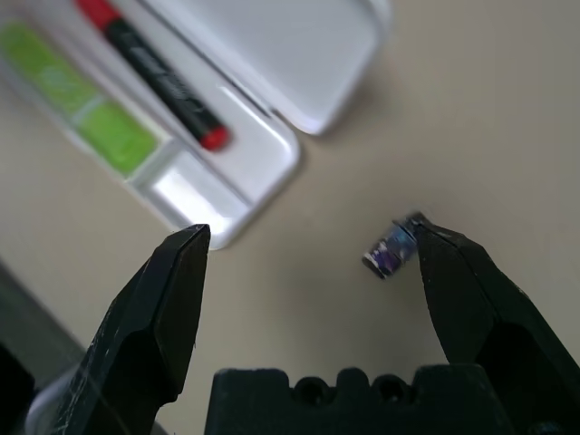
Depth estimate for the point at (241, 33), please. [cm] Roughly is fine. Somewhere near 20 cm.
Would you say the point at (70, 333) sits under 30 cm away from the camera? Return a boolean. True
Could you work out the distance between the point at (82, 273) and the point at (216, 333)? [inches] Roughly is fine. Roughly 4 in in a straight line.
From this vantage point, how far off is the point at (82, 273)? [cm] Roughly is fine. Estimated at 22 cm.
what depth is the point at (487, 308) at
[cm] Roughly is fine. Maybe 8 cm.
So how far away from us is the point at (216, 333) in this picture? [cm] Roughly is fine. That's 21 cm.
